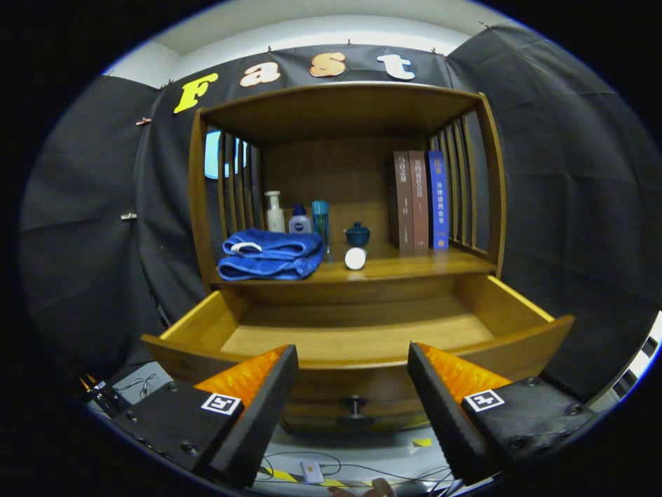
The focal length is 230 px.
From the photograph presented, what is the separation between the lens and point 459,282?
45.1cm

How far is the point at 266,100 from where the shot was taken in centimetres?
32.6

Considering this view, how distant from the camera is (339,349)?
0.34 meters

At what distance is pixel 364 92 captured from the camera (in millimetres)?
317

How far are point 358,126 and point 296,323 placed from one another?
0.56m

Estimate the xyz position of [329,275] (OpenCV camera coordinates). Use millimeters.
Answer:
(-2, 52, 385)

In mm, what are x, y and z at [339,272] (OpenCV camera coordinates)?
(14, 48, 395)

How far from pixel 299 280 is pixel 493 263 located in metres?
0.35

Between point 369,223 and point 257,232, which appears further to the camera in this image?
point 369,223

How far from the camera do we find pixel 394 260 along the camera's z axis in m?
0.45

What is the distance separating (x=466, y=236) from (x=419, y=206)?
0.14m

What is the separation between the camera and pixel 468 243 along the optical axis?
46.4 centimetres

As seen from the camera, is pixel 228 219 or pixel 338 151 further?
pixel 338 151

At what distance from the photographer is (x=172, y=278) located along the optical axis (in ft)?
3.53

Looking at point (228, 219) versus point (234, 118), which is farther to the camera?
point (228, 219)

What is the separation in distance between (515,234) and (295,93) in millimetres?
971

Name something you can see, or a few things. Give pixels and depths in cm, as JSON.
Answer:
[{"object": "small blue lidded pot", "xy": [357, 235], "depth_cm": 57.1}, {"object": "top shelf", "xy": [341, 99], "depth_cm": 34.9}, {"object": "folded blue towel", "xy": [271, 254], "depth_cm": 38.9}, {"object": "wooden drawer", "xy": [362, 332], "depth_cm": 38.7}, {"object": "countertop", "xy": [403, 266], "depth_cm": 40.0}]

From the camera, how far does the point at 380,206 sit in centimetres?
67.1
